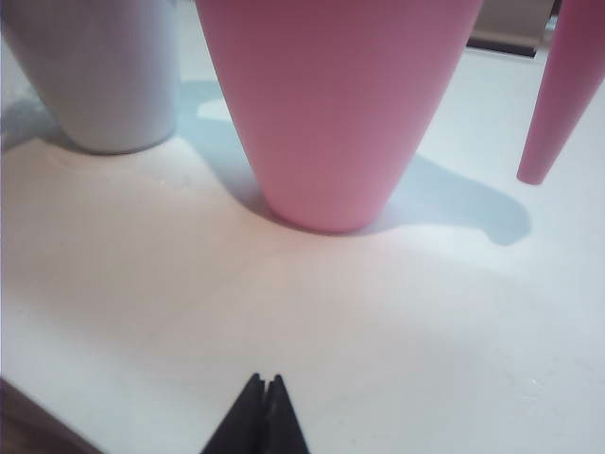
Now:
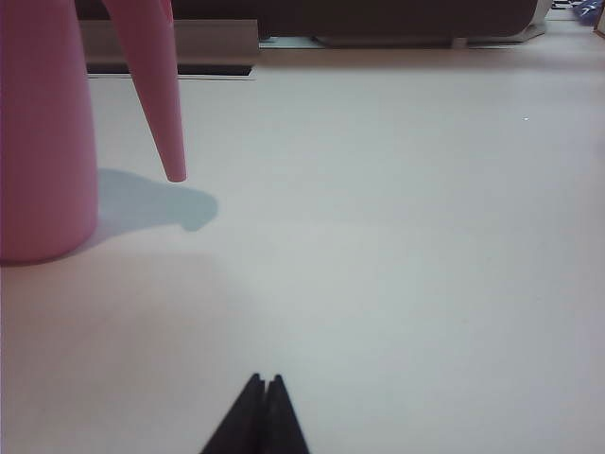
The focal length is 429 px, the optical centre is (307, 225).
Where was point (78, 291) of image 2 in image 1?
[370, 286]
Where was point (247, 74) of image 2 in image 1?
[532, 56]
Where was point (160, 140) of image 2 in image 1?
[546, 128]
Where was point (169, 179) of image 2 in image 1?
[518, 179]
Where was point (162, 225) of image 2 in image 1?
[458, 227]
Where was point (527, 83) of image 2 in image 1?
out of view
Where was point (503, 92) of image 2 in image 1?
out of view
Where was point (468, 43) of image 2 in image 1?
out of view
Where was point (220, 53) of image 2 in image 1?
[496, 28]
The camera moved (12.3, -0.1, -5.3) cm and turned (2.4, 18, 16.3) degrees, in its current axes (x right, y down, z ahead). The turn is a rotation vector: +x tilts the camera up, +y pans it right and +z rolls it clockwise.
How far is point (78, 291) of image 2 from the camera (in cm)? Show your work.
In image 1: (370, 286)
Lens distortion: small
Without the rotation = (370, 286) rotated by (-2.4, -18, -16.3) degrees = (253, 303)
Shift in x = 253 − 78 = 175 px
Pixels from centre = 253 − 307 = -54 px
Depth = (focal length × move right − pixels from centre × move ahead) ÷ shift = (429 × 12.3 − (-54) × (-5.3)) ÷ 175 = (5276.7 − 286.2) ÷ 175 = 4990.5 ÷ 175 = 28.5 cm
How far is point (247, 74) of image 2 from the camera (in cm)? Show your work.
In image 1: (532, 56)
Lens distortion: small
Without the rotation = (532, 56) rotated by (-2.4, -18, -16.3) degrees = (333, 57)
Shift in x = 333 − 247 = 86 px
Pixels from centre = 333 − 307 = 26 px
Depth = (focal length × move right − pixels from centre × move ahead) ÷ shift = (429 × 12.3 − 26 × (-5.3)) ÷ 86 = (5276.7 − (-137.8)) ÷ 86 = 5414.5 ÷ 86 = 63.0 cm
